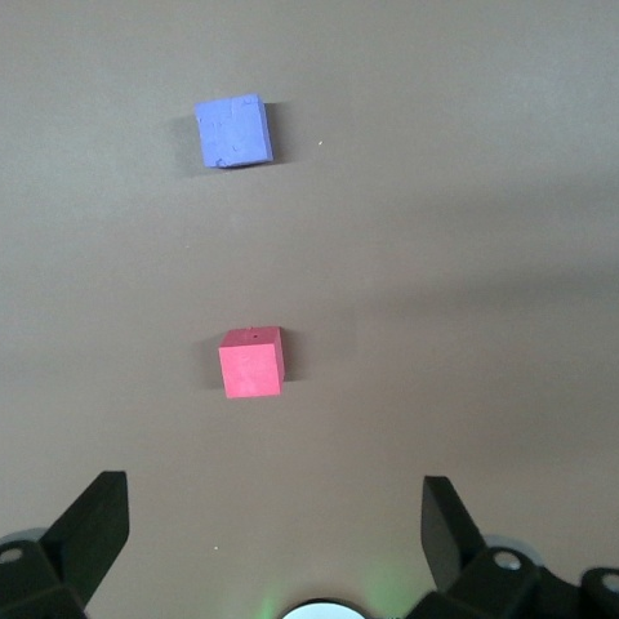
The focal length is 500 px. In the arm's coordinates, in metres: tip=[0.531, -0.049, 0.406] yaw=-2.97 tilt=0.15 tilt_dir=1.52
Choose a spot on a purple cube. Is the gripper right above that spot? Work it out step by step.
Purple cube: pixel (234, 130)
Going straight down, the gripper lands at: (309, 284)
Error right in the picture ~ -0.067 m
Error up in the picture ~ 0.159 m
Picture right, in the arm's axes = (cos(yaw), sin(yaw)) = (cos(-2.97), sin(-2.97)) = (-0.985, -0.171)
Picture up, in the arm's axes = (-sin(yaw), cos(yaw)) = (0.171, -0.985)
Move = error right * picture right + error up * picture up = -0.067 * (-0.985, -0.171) + 0.159 * (0.171, -0.985) = (0.093, -0.145) m
Target = tip + move = (0.531, -0.049) + (0.093, -0.145) = (0.624, -0.194) m
Distance to move = sqrt(0.093**2 + (-0.145)**2) = 0.172 m
Lined up (within 0.02 m)? 0.172 >= 0.02, so no
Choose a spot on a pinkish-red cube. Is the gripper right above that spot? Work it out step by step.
Pinkish-red cube: pixel (250, 363)
Going straight down, the gripper lands at: (309, 284)
Error right in the picture ~ -0.063 m
Error up in the picture ~ -0.075 m
Picture right, in the arm's axes = (cos(yaw), sin(yaw)) = (cos(-2.97), sin(-2.97)) = (-0.985, -0.171)
Picture up, in the arm's axes = (-sin(yaw), cos(yaw)) = (0.171, -0.985)
Move = error right * picture right + error up * picture up = -0.063 * (-0.985, -0.171) + (-0.075) * (0.171, -0.985) = (0.049, 0.085) m
Target = tip + move = (0.531, -0.049) + (0.049, 0.085) = (0.580, 0.036) m
Distance to move = sqrt(0.049**2 + 0.085**2) = 0.098 m
Lined up (within 0.02 m)? 0.098 >= 0.02, so no
